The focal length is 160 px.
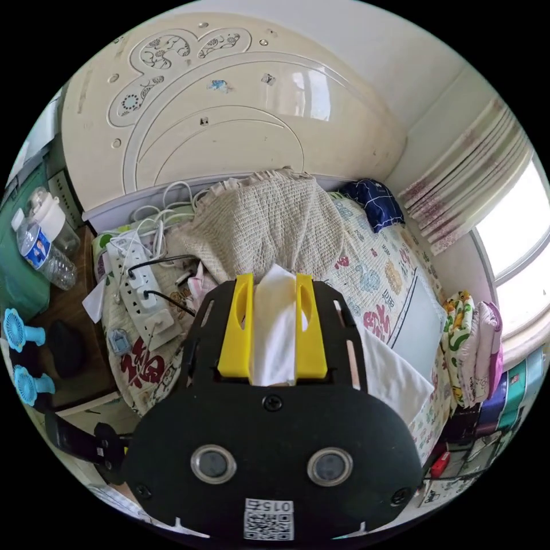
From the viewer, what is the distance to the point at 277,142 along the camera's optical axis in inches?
20.94

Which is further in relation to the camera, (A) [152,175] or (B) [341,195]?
(B) [341,195]

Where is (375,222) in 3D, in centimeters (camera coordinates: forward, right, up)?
(96.3, 71.2, 40.1)

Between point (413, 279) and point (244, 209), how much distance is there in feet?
4.283

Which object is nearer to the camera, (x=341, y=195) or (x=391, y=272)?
(x=391, y=272)

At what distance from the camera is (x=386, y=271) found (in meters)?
0.840

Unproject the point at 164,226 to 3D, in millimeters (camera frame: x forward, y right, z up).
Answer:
(404, -323, 157)

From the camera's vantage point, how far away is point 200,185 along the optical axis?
52.4 cm

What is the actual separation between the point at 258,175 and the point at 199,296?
38.6cm

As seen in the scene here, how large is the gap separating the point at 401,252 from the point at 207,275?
4.532ft

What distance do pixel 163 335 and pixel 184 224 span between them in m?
0.324

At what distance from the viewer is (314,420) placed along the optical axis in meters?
0.040

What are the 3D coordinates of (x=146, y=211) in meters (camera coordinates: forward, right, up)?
(0.462, -0.468, 0.251)

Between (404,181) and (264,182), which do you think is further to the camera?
(404,181)

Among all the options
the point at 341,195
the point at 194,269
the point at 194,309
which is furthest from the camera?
the point at 341,195

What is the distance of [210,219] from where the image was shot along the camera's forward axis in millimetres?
412

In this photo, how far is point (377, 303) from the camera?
0.704 meters

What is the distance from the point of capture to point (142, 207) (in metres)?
0.436

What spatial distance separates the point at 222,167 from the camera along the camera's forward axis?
1.691ft

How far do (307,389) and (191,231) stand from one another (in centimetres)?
48.4

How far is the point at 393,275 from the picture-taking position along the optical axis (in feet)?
2.842

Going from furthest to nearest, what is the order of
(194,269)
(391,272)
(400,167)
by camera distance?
1. (400,167)
2. (391,272)
3. (194,269)

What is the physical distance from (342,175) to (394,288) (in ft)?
2.747
